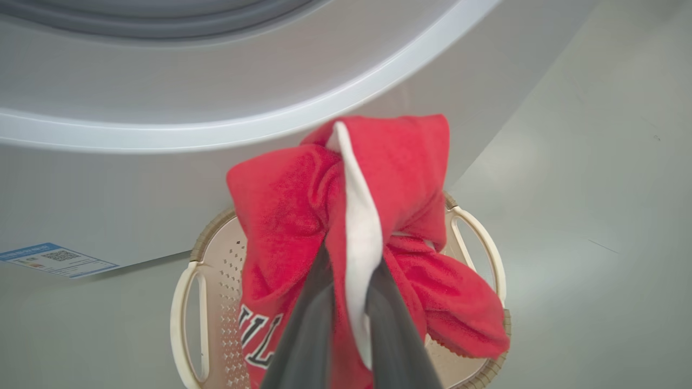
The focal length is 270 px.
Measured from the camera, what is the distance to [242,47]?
162mm

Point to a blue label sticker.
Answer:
[54, 260]

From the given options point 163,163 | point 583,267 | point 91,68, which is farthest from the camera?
point 583,267

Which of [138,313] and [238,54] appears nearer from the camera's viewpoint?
[238,54]

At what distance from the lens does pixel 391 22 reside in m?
0.18

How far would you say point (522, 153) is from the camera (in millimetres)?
523

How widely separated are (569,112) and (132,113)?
805mm

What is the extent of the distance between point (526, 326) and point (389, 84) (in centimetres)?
38.6

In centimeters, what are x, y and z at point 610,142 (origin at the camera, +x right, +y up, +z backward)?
(58.8, 10.6, -56.7)

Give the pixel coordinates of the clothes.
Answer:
(291,199)

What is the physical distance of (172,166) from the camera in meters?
0.21

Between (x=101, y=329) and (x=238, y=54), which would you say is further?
(x=101, y=329)

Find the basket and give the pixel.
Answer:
(186, 319)

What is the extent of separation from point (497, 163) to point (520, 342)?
0.30m

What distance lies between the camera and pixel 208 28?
0.14 meters

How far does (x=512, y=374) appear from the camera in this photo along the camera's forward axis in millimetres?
334

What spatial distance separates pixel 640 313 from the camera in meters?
0.39

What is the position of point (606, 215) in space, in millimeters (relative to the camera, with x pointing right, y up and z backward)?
(476, -47, -469)

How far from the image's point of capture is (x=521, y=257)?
414 millimetres

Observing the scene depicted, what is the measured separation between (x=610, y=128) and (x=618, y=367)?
0.52 metres
